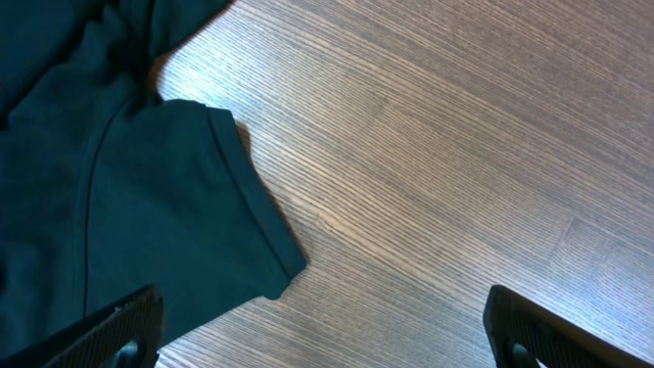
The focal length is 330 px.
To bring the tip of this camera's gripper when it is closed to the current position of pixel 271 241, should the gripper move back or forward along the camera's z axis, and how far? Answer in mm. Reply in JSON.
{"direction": "forward", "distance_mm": 119}

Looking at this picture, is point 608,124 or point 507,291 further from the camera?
point 608,124

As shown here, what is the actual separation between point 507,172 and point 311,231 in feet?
0.49

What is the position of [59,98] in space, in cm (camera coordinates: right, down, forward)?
(-15.5, -5.0, 19.0)

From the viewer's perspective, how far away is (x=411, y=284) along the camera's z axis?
23.3 centimetres

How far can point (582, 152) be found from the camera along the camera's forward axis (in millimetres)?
247

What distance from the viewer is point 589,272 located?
0.24 metres

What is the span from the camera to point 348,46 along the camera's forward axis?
23.4 cm

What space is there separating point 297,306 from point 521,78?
0.760 feet

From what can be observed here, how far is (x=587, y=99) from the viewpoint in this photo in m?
0.25

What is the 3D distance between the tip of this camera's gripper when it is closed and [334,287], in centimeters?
13.9

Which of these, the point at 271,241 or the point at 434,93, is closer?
the point at 271,241

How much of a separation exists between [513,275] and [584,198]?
0.08m

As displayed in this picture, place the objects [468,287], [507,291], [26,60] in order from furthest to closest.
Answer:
[468,287]
[26,60]
[507,291]

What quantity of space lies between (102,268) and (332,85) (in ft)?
0.64

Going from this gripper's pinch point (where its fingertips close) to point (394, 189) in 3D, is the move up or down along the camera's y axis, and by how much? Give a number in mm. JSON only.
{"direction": "up", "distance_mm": 30}

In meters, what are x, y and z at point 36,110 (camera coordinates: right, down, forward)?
(-0.168, -0.043, 0.189)

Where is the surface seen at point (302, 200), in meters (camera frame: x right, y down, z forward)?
(-0.017, 0.011, 0.229)

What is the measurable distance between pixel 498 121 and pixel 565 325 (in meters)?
0.20

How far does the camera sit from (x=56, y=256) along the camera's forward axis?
8.15 inches

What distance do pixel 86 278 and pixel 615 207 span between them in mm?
377

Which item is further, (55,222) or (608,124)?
(608,124)

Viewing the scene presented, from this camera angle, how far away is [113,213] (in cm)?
20.6

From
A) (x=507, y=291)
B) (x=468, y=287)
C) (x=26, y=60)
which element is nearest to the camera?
(x=507, y=291)

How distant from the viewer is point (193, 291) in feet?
0.71

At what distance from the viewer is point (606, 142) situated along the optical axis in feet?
0.81

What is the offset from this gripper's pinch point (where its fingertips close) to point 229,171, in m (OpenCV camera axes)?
(-0.061, -0.043, 0.116)
